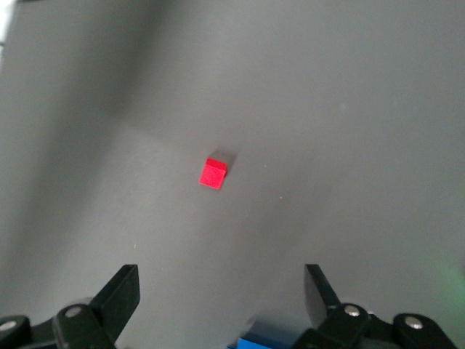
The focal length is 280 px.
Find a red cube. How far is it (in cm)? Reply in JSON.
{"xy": [213, 172], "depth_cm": 45.3}
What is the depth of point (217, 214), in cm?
51.6
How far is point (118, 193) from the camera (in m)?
0.496
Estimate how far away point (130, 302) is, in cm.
14.0
